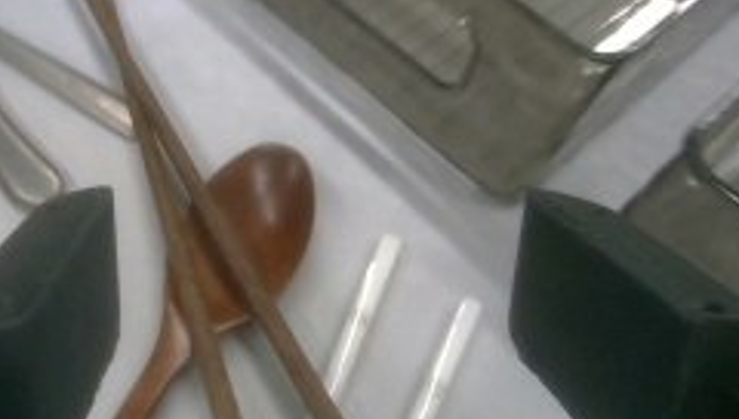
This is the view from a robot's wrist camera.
the surface at (x=386, y=13) or the wooden spoon at pixel (x=257, y=211) in front - the wooden spoon at pixel (x=257, y=211)
sensor-to-surface at (x=441, y=244) distance - 9 inches
the surface at (x=389, y=217) depth - 9 inches
the surface at (x=552, y=50) z-depth - 7 inches
closer to viewer the surface at (x=404, y=60) vs the surface at (x=697, y=183) - the surface at (x=697, y=183)
estimated depth of the surface at (x=229, y=389) - 7 inches
